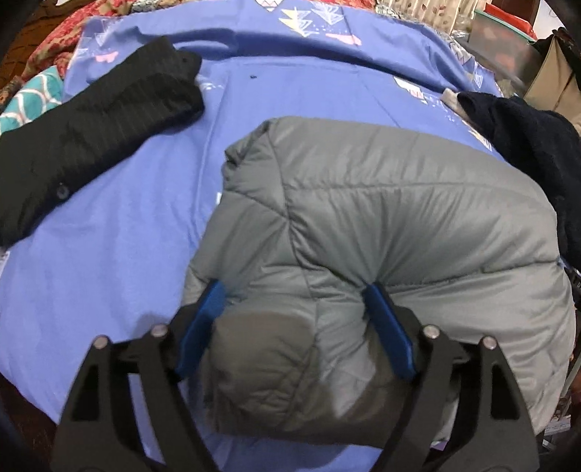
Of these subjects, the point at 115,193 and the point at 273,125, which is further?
the point at 115,193

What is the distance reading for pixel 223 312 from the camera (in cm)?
10.7

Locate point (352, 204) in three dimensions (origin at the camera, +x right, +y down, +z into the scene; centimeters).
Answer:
(3.0, -1.5, 10.6)

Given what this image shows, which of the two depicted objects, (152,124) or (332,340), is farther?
(152,124)

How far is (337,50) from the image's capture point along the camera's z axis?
34.0 cm

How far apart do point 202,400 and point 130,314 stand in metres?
0.069

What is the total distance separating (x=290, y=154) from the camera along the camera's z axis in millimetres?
114

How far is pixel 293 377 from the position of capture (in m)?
0.091

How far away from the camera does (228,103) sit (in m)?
0.232

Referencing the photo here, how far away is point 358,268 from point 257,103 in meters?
0.237

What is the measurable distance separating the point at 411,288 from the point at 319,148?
10.1cm

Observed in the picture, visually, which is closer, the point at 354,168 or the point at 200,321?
the point at 200,321

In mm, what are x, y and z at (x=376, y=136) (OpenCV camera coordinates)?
(55, -64, 129)

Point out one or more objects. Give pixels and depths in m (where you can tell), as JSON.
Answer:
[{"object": "blue bedsheet", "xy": [107, 262], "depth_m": 0.125}, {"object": "folded black garment", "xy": [93, 134]}, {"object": "folded grey puffer jacket", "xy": [381, 225], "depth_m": 0.108}]

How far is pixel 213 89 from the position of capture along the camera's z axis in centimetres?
23.1

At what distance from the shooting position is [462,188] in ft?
0.349

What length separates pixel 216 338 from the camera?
0.093 meters

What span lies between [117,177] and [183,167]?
7.1 cm
